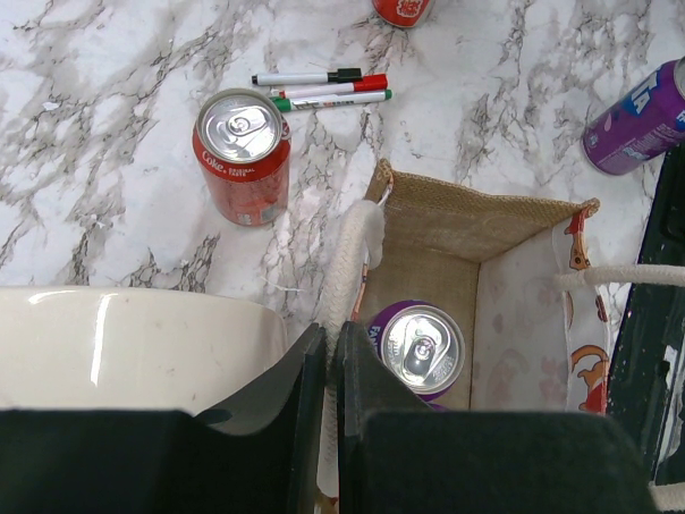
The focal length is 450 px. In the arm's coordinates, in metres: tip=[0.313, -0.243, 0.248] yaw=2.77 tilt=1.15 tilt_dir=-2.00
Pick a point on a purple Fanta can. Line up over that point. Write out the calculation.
Purple Fanta can: at (670, 107)
Spot straight below the gripper: (306, 375)
Error right in the image ~ 0.287 m
Error up in the image ~ 0.208 m
Image right, in the arm's axes = (cos(yaw), sin(yaw)) = (cos(2.77), sin(2.77)) = (-0.932, 0.363)
Image up, in the arm's axes = (-sin(yaw), cos(yaw)) = (-0.363, -0.932)
Move = error right * image right + error up * image up = 0.287 * (-0.932, 0.363) + 0.208 * (-0.363, -0.932) = (-0.343, -0.090) m
Goal = tip + move = (0.313, -0.243) + (-0.343, -0.090) = (-0.030, -0.333) m
Length of the move = sqrt((-0.343)**2 + (-0.090)**2) = 0.355 m
Lined up before moving (within 0.02 m)? 0.355 >= 0.02, so no
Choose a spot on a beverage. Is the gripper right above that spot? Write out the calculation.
Beverage: at (242, 136)
Spot straight below the gripper: (306, 375)
Error right in the image ~ -0.050 m
Error up in the image ~ 0.142 m
Image right, in the arm's axes = (cos(yaw), sin(yaw)) = (cos(2.77), sin(2.77)) = (-0.932, 0.363)
Image up, in the arm's axes = (-sin(yaw), cos(yaw)) = (-0.363, -0.932)
Move = error right * image right + error up * image up = -0.050 * (-0.932, 0.363) + 0.142 * (-0.363, -0.932) = (-0.005, -0.150) m
Goal = tip + move = (0.313, -0.243) + (-0.005, -0.150) = (0.308, -0.393) m
Length of the move = sqrt((-0.005)**2 + (-0.150)**2) = 0.150 m
Lined up (within 0.02 m)? 0.150 >= 0.02, so no
